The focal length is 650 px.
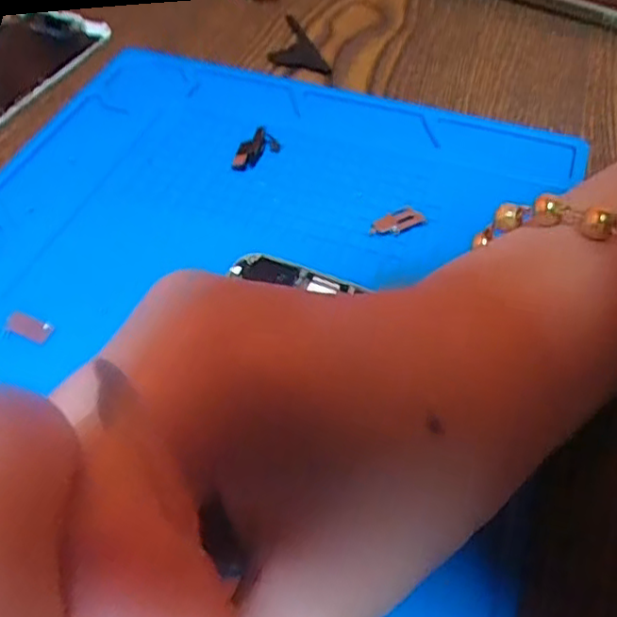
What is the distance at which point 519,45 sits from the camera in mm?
321

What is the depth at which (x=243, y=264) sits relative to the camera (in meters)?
0.23

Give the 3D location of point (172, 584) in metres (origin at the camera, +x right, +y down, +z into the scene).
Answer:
(-0.013, 0.026, 0.060)

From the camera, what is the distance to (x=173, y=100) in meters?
0.30

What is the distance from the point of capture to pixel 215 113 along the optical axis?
297 mm

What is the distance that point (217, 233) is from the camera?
25.2 cm

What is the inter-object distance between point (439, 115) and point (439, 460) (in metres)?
0.21

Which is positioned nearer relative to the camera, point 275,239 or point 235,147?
point 275,239

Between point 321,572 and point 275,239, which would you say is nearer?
point 321,572

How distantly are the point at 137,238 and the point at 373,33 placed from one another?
0.17 m

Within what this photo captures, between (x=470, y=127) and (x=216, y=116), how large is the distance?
114 millimetres

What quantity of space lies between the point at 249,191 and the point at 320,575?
186 millimetres

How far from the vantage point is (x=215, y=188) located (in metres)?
0.27

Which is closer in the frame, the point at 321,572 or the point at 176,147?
the point at 321,572

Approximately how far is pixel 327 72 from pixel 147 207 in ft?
0.40

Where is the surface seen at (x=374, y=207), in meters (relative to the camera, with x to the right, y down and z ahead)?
(0.026, -0.041, 0.259)

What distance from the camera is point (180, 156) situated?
0.28 m

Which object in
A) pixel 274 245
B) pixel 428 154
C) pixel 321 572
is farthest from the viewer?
pixel 428 154

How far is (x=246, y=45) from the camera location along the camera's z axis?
0.34 m

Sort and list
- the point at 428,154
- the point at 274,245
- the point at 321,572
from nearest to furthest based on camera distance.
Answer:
the point at 321,572 < the point at 274,245 < the point at 428,154

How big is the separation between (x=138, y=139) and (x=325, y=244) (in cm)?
10.4

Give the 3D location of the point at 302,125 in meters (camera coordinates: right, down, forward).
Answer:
(-0.003, -0.082, 0.288)

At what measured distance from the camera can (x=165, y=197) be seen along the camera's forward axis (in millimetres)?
263
